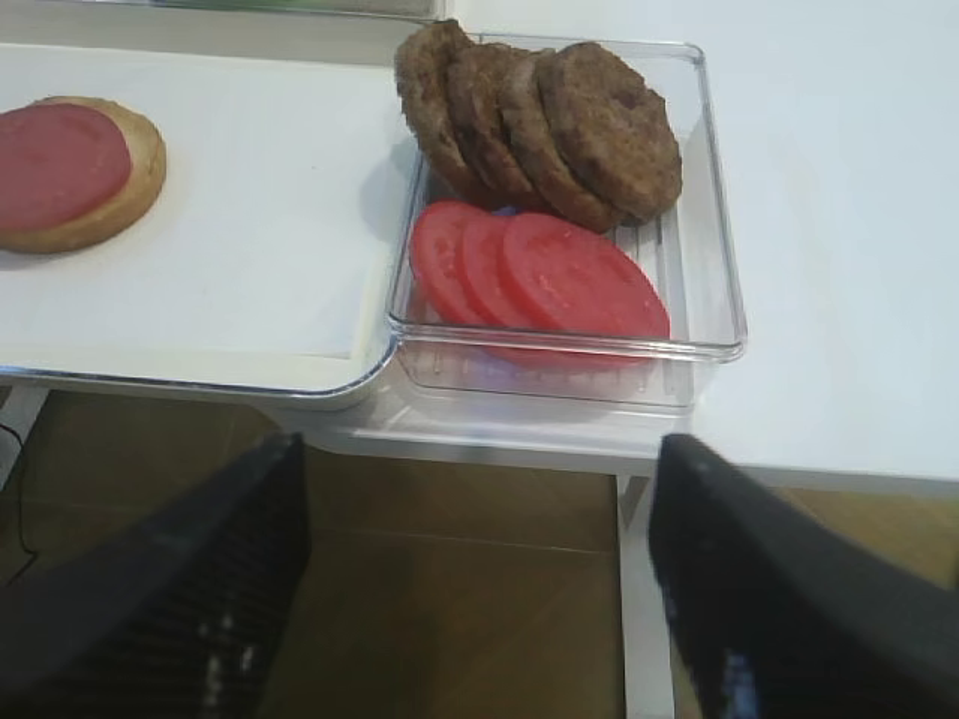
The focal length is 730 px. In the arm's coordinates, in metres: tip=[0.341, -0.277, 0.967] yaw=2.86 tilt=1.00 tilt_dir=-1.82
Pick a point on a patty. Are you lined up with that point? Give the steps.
Patty: pixel (615, 135)
Going straight down, the gripper lands at: (498, 675)
Gap right in the picture ≈ 0.057 m
Gap up in the picture ≈ 0.221 m
Picture right, in the arm's axes = (cos(yaw), sin(yaw)) = (cos(2.86), sin(2.86)) = (-0.961, 0.278)
Picture up, in the arm's axes = (-sin(yaw), cos(yaw)) = (-0.278, -0.961)
Move = gap right × picture right + gap up × picture up = 0.057 × (-0.961, 0.278) + 0.221 × (-0.278, -0.961) = (-0.116, -0.197) m
Goal = tip + move = (0.341, -0.277) + (-0.116, -0.197) = (0.225, -0.474) m
Length of the move = √((-0.116)² + (-0.197)²) = 0.229 m
Lined up (within 0.02 m)? 0.229 ≥ 0.02, so no
